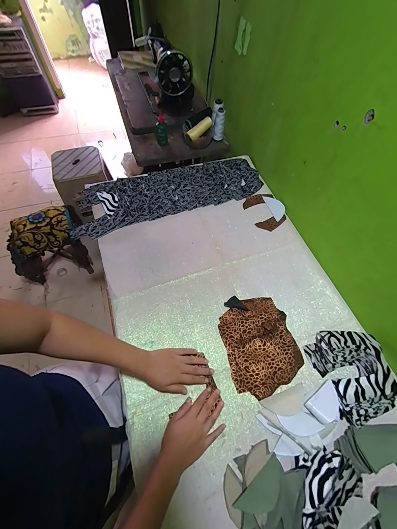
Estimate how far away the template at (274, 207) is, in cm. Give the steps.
Edges: (263, 196), (278, 221)
True span: about 10.1 cm
Span in pixels = sqrt((278 - 263)^2 + (221 - 196)^2) = 29 px
Focal length: about 220 px
Distance from the camera = focal length * true span / span in pixels = 220 * 10.1 / 29 = 76.6 cm
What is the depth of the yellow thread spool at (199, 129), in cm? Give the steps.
Edges: (189, 138), (212, 120)
True span: about 11.0 cm
Span in pixels = sqrt((212 - 189)^2 + (138 - 120)^2) = 29 px
Distance from the camera = focal length * true span / span in pixels = 220 * 11.0 / 29 = 83.4 cm
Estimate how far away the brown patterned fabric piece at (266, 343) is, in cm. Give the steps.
Edges: (241, 301), (277, 388)
True span: about 22.3 cm
Span in pixels = sqrt((277 - 241)^2 + (388 - 301)^2) = 94 px
Distance from the camera = focal length * true span / span in pixels = 220 * 22.3 / 94 = 52.2 cm
